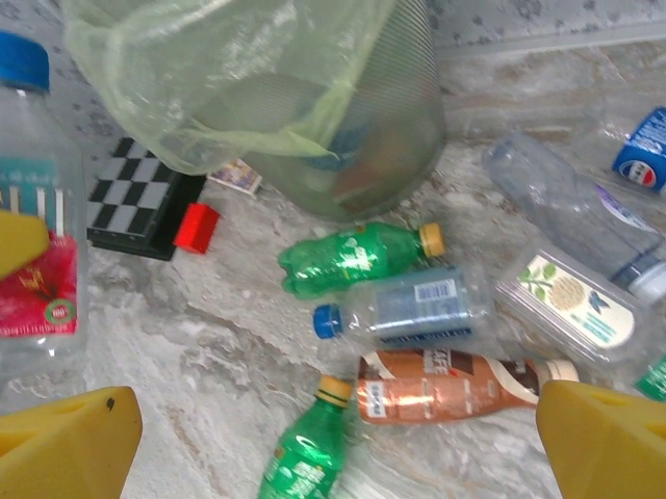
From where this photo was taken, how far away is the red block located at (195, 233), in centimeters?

51.2 centimeters.

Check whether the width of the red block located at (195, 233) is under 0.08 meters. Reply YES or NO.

YES.

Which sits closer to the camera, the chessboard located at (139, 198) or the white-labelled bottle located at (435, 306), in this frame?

The white-labelled bottle.

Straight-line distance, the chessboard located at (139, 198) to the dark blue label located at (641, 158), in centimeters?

57.2 centimeters.

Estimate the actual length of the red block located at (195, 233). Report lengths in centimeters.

6.3 centimeters.

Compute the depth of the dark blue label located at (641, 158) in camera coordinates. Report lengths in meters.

0.321 meters.

